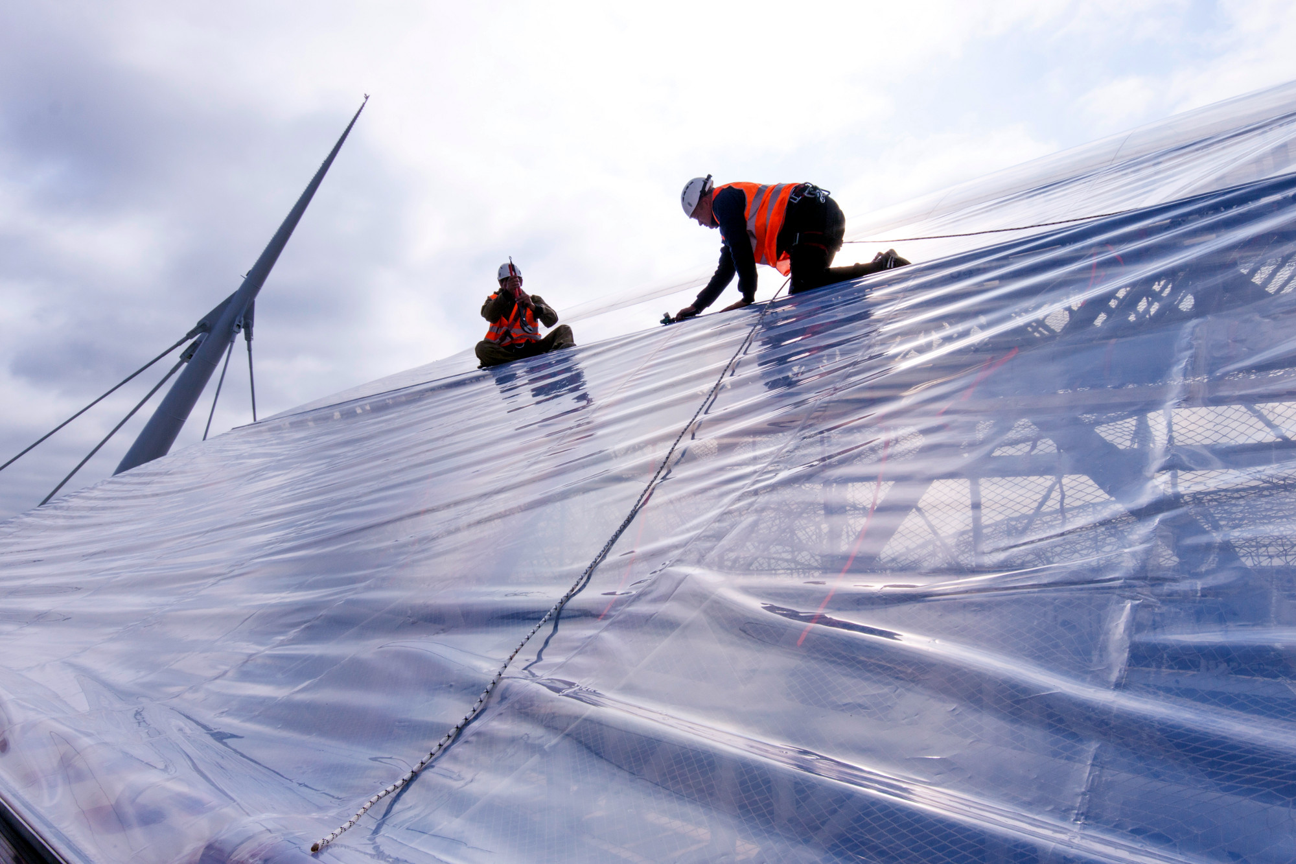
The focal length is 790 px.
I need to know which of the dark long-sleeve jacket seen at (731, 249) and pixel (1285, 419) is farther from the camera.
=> dark long-sleeve jacket seen at (731, 249)
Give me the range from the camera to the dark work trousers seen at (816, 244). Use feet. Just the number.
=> 13.6
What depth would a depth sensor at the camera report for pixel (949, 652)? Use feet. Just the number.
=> 5.6
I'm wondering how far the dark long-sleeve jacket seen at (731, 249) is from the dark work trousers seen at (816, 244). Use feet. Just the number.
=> 1.6
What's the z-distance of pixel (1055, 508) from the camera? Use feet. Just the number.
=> 6.2
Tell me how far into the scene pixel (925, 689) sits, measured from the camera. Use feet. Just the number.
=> 5.5
